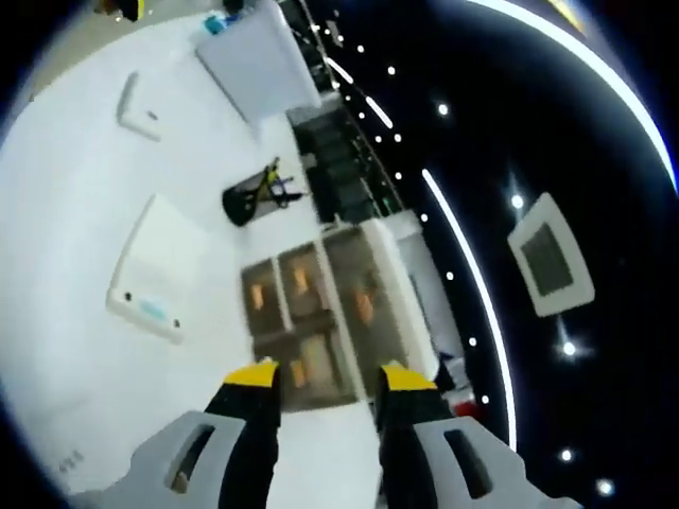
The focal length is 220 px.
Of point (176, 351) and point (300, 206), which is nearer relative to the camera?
point (176, 351)

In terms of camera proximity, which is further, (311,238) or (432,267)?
(432,267)

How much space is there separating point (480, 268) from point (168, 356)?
12.441 ft

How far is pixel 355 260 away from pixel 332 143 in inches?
229.60

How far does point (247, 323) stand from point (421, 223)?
559.8 cm

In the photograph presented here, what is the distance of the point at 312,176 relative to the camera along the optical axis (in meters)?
5.464

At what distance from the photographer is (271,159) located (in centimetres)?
74.5

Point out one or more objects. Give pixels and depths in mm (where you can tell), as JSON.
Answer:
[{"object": "pen cup", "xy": [255, 196], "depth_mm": 355}, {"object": "white box", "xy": [265, 58]}]

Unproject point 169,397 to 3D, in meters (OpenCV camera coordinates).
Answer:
(-0.150, 0.124, 0.136)

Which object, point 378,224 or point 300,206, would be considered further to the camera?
point 300,206

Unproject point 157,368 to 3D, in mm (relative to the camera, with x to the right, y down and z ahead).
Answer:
(-159, 97, 140)

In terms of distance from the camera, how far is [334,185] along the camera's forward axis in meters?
5.417

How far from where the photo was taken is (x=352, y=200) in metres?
5.435

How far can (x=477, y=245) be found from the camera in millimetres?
3083

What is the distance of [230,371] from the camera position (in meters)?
0.237

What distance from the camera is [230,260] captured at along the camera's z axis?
332mm

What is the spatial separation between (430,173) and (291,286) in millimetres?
4300

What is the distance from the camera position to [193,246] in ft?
0.770
